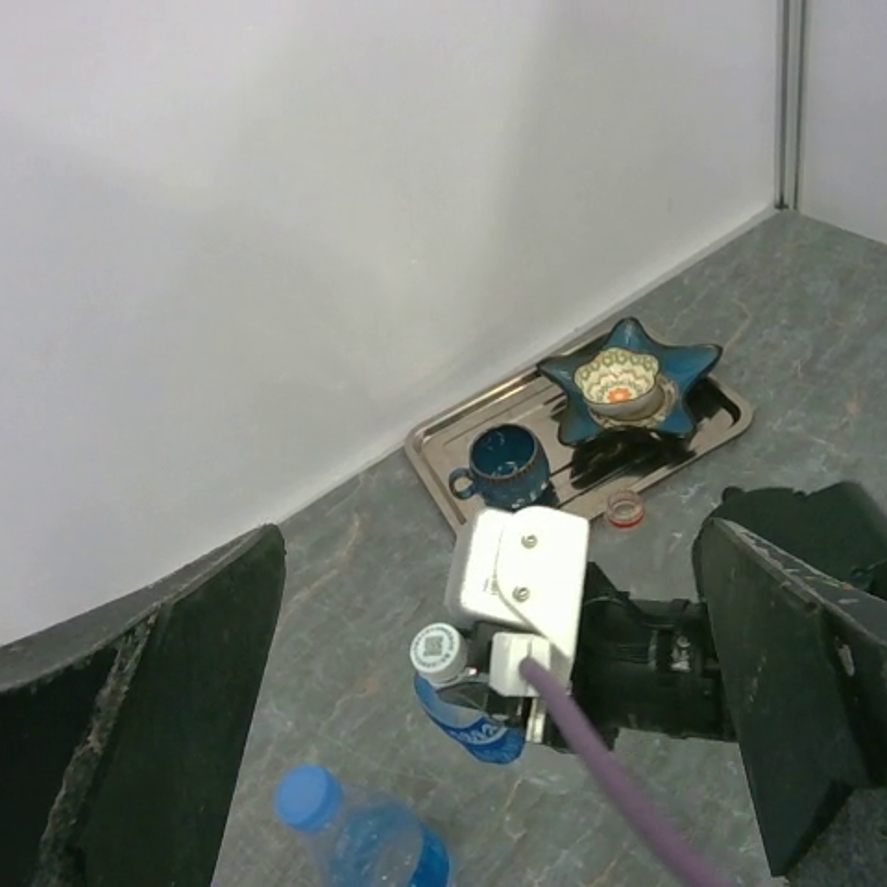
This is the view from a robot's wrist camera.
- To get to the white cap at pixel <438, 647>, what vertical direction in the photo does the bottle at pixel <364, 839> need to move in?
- Up
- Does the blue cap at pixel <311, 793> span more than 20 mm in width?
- Yes
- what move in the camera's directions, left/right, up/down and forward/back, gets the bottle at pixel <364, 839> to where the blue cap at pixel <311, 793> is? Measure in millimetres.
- Left 24 mm, then up 39 mm, then back 26 mm
